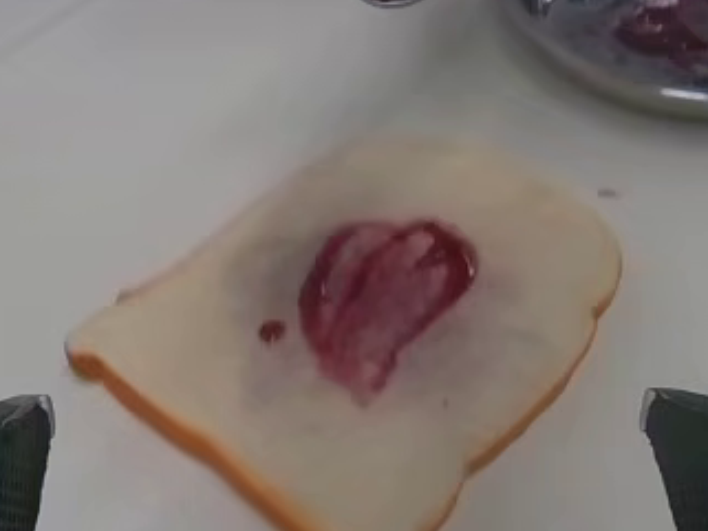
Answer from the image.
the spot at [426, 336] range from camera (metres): 0.242
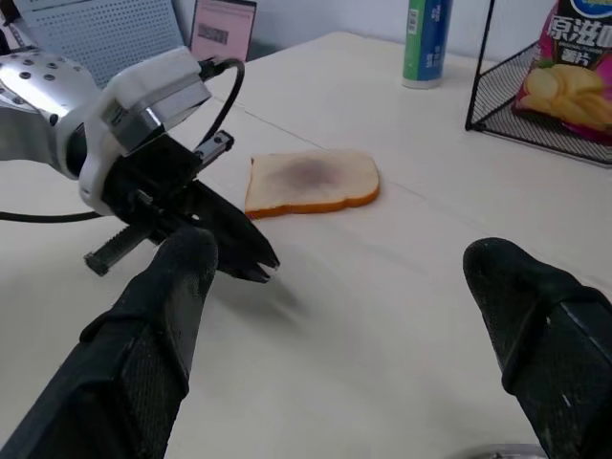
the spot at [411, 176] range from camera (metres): 0.404
